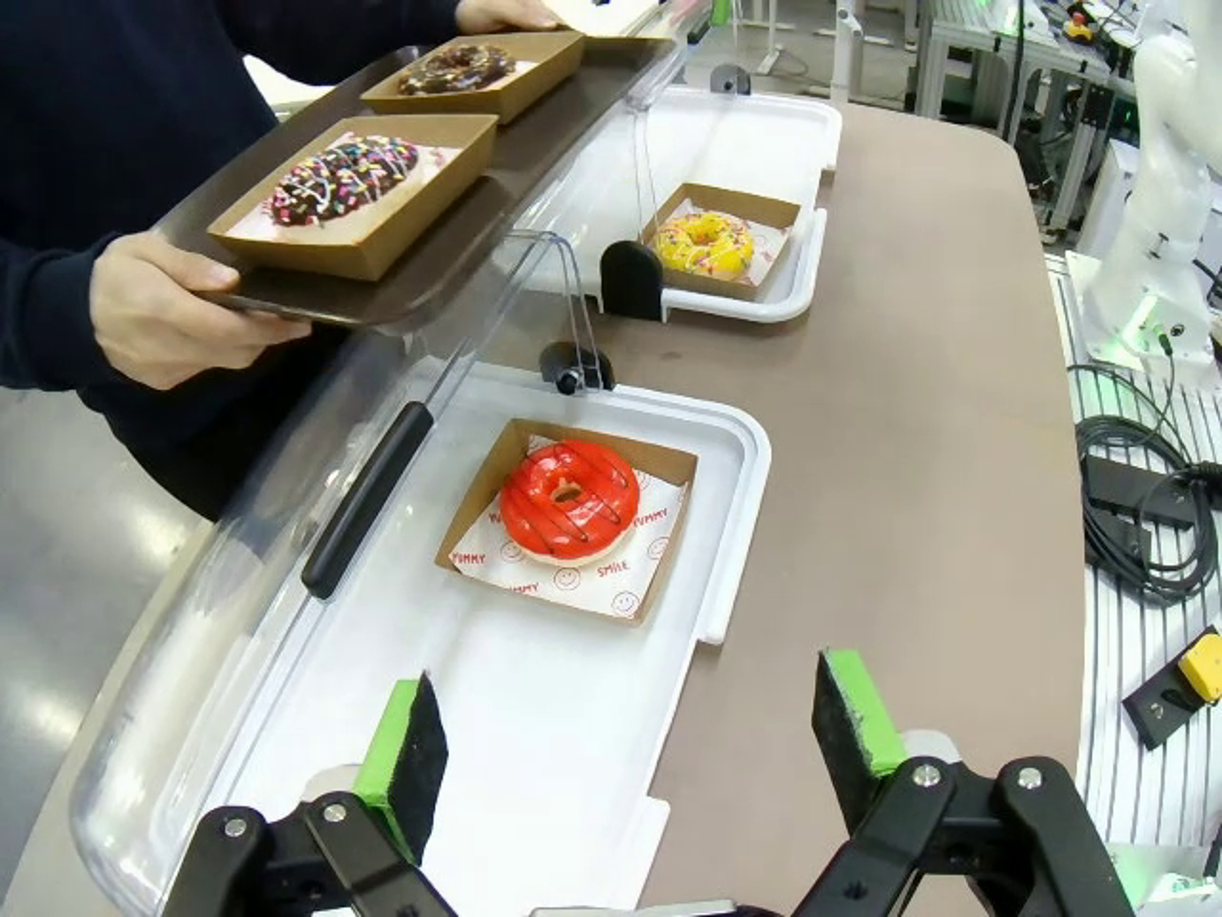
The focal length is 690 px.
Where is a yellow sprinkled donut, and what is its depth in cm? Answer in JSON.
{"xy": [701, 243], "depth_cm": 62.2}
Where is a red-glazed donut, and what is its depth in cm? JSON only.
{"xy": [569, 497], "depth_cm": 45.8}
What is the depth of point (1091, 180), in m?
1.784
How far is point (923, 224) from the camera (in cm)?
67.1
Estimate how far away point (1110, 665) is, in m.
0.508
